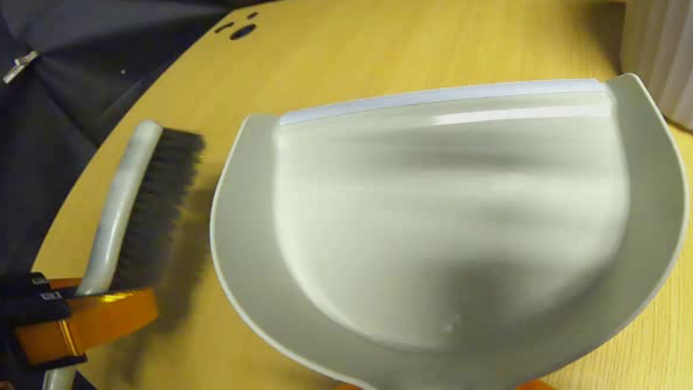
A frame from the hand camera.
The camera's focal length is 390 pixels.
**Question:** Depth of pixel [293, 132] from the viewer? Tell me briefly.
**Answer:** 184 mm from the camera.

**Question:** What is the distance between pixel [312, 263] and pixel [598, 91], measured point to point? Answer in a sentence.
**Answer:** I'd say 155 mm.

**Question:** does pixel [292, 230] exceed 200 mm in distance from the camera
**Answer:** No.

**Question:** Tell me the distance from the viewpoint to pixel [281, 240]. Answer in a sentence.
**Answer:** It's 169 mm away.

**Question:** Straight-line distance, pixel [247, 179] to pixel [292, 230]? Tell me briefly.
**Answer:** Roughly 34 mm in a straight line.

